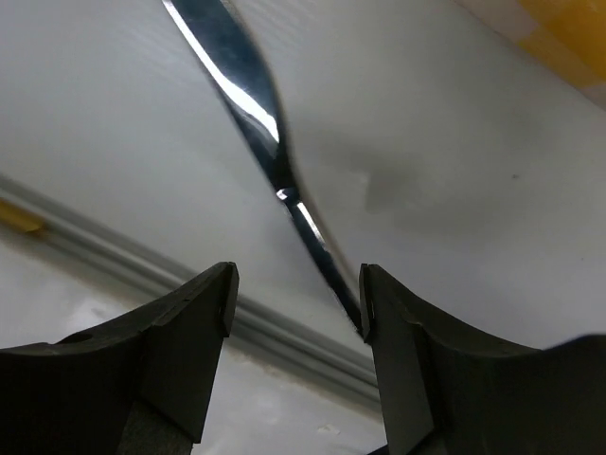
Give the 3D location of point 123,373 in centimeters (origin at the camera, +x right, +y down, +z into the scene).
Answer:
(-3.4, 2.7, 6.7)

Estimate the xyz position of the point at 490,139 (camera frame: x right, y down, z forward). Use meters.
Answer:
(0.067, -0.032, 0.139)

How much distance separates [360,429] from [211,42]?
0.262m

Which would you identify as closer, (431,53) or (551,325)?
(431,53)

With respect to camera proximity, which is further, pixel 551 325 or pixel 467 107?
pixel 551 325

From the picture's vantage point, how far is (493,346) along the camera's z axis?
0.069m

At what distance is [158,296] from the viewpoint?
0.228 metres

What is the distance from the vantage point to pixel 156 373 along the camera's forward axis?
0.081 metres

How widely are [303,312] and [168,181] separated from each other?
10.2cm

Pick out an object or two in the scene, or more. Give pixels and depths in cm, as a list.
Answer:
- knife (256,114): 14.9 cm

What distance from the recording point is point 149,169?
0.570 ft

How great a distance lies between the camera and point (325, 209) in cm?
17.0

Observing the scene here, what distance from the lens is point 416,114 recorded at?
0.138m

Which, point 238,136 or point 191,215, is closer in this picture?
point 238,136

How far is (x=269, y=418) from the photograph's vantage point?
0.922ft

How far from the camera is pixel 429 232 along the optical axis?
0.550 ft

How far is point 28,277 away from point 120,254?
0.229ft

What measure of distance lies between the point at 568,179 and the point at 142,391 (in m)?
0.158
